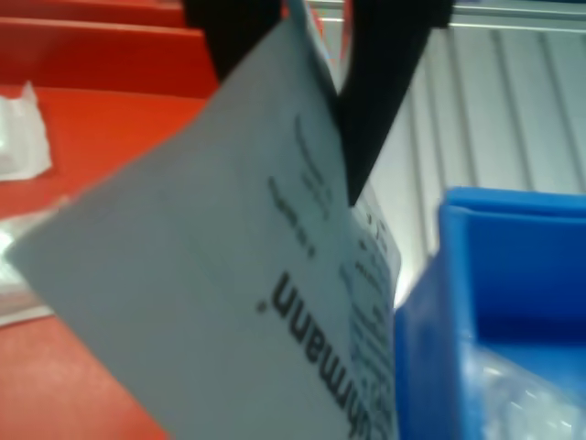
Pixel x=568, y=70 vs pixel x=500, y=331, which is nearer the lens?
Pixel x=500, y=331

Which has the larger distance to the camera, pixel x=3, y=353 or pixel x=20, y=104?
Pixel x=20, y=104

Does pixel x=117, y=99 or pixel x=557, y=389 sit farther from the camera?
Pixel x=117, y=99

